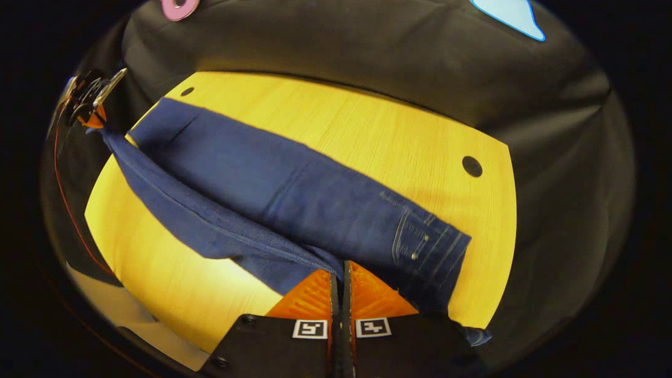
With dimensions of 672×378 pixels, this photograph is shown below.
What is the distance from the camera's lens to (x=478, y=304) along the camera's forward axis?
0.204 meters

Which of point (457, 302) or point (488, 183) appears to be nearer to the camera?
point (457, 302)

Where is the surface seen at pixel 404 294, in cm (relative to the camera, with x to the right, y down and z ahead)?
(9.0, 15.9, 21.6)

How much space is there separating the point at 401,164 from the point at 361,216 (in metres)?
0.128

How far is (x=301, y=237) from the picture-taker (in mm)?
257

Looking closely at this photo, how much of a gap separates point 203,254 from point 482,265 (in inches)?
17.03

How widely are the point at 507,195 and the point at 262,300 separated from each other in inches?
18.73

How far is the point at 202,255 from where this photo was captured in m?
0.227

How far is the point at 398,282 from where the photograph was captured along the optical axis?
22.7 centimetres

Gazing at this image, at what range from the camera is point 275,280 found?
0.696 ft

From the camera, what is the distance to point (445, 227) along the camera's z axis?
26.2cm

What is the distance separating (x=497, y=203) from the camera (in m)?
0.283

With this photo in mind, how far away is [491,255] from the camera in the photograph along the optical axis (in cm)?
24.1

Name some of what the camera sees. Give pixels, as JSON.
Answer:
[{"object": "yellow wooden table", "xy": [389, 133]}]

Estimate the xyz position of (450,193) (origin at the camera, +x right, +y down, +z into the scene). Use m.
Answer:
(0.195, 0.011, 0.297)

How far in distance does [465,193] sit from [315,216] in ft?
0.849

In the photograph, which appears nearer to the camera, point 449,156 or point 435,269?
point 435,269

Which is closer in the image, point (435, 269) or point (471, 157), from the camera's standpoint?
point (435, 269)
